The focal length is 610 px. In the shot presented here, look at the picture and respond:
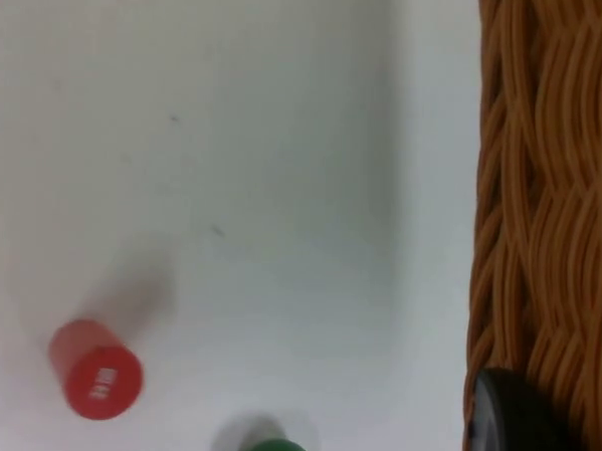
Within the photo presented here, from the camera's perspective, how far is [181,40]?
304 millimetres

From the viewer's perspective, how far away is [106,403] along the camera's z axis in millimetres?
233

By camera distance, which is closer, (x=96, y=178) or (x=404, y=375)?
(x=96, y=178)

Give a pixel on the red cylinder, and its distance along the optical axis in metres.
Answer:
(96,369), 0.232 metres

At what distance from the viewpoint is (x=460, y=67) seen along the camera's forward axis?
0.388 m

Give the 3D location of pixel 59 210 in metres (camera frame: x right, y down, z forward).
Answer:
(-0.109, -0.007, 0.279)

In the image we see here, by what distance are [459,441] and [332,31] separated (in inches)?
10.35

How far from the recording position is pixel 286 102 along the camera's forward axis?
332mm

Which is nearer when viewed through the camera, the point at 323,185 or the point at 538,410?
the point at 538,410

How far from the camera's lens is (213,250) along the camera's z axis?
0.313 metres

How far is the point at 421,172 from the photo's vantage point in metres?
0.375

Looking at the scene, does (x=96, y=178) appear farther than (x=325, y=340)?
No

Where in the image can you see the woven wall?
(535,190)

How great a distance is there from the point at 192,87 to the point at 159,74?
0.017 metres

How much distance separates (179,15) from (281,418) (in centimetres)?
21.4

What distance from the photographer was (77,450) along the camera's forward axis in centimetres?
28.4

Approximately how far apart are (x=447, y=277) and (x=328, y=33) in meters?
0.164

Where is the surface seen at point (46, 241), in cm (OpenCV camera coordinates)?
(-11.4, 0.7, 27.7)

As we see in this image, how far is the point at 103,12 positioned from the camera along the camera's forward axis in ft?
0.941
